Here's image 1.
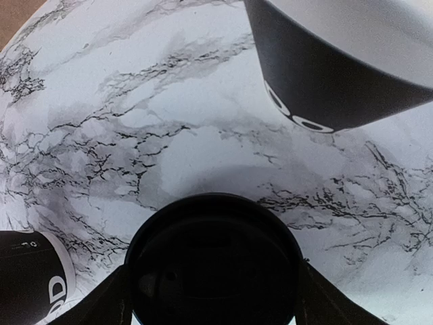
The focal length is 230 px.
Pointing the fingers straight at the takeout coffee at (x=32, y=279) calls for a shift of 0.112 m to the left and 0.023 m down.
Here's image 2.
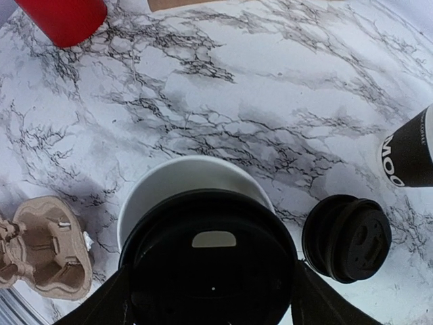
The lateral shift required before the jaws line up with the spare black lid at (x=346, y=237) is 0.120 m to the right.
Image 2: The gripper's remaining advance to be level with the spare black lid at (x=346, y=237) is 0.066 m.
